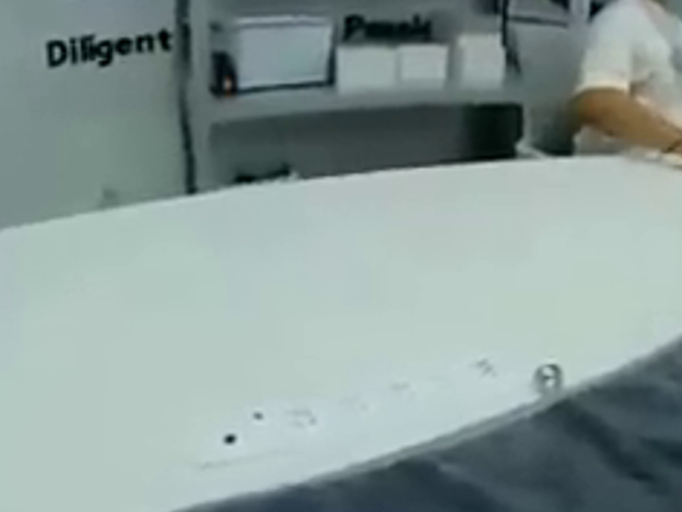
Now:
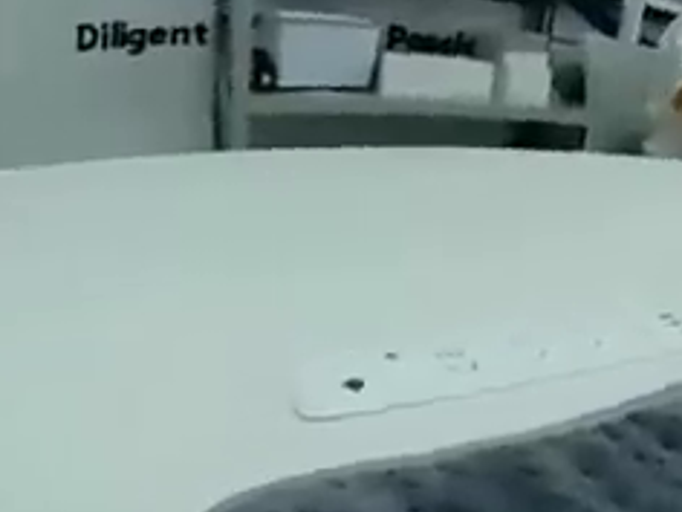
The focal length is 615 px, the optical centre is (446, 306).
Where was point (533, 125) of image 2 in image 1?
[487, 109]
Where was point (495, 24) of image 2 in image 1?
[451, 6]
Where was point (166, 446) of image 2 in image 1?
[117, 489]
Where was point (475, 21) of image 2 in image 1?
[431, 4]
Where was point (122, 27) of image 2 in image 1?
[90, 40]
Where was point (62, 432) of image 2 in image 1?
[57, 483]
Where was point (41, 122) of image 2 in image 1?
[20, 138]
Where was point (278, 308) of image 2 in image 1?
[192, 376]
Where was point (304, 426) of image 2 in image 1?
[197, 472]
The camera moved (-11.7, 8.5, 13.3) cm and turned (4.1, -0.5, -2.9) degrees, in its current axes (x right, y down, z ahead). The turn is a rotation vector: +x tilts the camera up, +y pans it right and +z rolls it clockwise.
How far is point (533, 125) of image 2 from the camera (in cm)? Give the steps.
Match in image 1: (487, 109)
Lens distortion: too large to triangulate
Depth ≈ 286.4 cm
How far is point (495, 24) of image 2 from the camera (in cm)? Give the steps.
Match in image 1: (451, 6)
Lens distortion: too large to triangulate
Depth ≈ 265.6 cm
